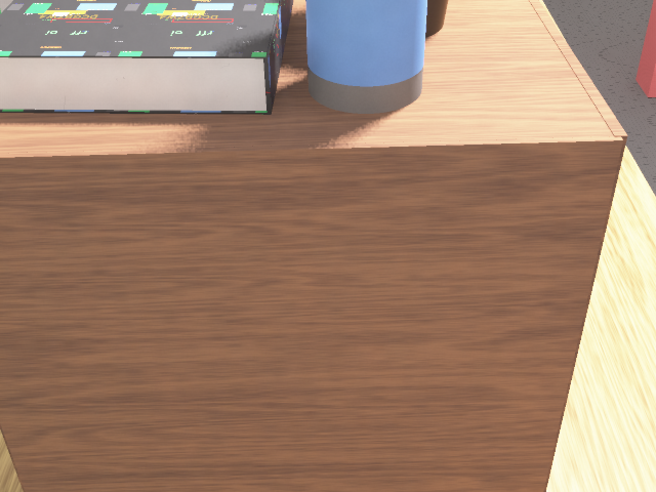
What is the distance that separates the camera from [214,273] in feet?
1.424

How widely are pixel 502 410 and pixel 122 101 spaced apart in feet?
0.931

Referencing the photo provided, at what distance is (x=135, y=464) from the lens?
0.523 m

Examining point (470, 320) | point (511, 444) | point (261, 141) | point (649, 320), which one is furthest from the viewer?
point (649, 320)

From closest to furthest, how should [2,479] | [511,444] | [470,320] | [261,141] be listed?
[261,141], [470,320], [511,444], [2,479]

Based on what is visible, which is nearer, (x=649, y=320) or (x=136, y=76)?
(x=136, y=76)

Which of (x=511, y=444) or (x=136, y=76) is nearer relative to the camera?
(x=136, y=76)

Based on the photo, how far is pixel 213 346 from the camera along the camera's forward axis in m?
0.465

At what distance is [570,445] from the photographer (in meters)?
0.668

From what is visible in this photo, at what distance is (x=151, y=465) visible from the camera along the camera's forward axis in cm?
52.4

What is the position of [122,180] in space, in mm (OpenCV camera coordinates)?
(-98, -31, 399)

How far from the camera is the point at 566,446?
66.7 cm

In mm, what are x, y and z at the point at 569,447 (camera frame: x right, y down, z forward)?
(193, 161, 666)

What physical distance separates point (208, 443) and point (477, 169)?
242 millimetres

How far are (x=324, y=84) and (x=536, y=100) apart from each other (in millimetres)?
110

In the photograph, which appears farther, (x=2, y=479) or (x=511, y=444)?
(x=2, y=479)

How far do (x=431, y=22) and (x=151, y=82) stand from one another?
0.573 feet

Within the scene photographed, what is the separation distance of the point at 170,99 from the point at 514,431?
0.287 meters

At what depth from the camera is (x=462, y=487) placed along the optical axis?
54.7cm

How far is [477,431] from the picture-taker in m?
0.514

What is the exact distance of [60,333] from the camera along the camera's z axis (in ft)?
1.494

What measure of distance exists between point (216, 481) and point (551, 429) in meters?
0.214

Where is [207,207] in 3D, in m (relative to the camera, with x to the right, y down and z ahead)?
(-0.059, -0.019, 0.409)
